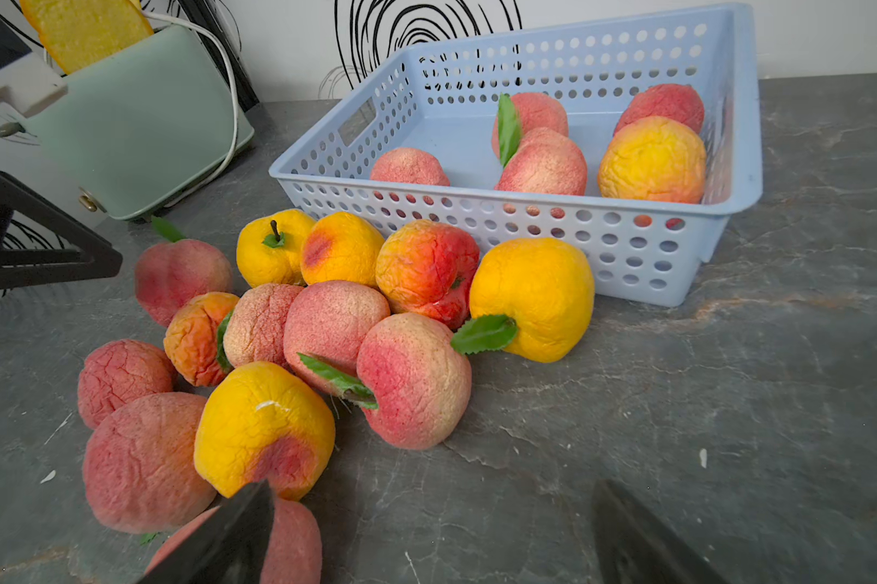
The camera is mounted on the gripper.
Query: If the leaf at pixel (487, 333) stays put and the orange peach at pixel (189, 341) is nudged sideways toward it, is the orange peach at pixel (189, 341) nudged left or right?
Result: right
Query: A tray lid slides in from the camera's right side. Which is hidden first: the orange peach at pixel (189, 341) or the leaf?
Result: the leaf
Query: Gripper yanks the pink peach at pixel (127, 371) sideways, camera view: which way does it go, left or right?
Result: right
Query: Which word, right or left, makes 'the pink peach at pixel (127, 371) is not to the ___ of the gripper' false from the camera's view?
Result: left
